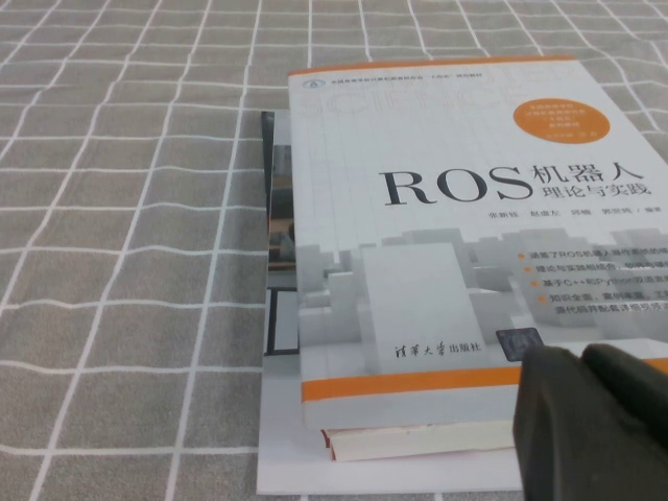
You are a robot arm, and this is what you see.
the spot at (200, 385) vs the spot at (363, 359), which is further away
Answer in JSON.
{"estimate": "spot at (200, 385)"}
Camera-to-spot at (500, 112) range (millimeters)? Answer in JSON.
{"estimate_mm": 319}
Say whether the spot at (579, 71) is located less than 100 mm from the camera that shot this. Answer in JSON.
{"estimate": false}
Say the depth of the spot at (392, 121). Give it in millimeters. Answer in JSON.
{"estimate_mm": 316}
